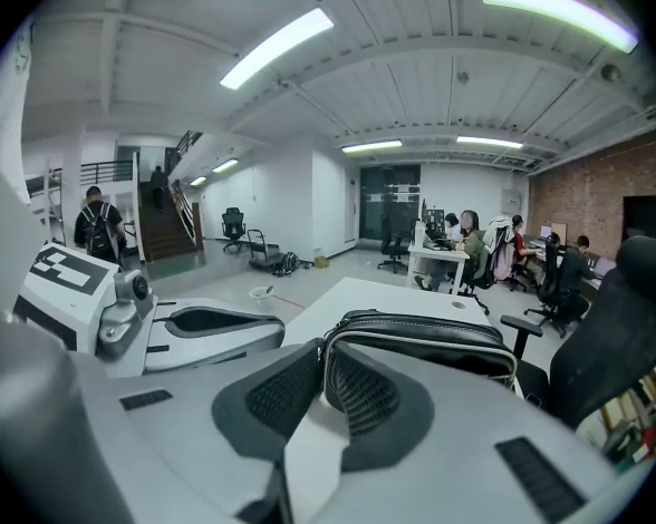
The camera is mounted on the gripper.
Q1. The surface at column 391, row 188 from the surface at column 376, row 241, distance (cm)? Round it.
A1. 161 centimetres

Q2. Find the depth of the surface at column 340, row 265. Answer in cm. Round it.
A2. 350 centimetres

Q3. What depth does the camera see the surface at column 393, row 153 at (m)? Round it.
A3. 3.48 metres

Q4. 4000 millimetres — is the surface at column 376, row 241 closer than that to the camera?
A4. no

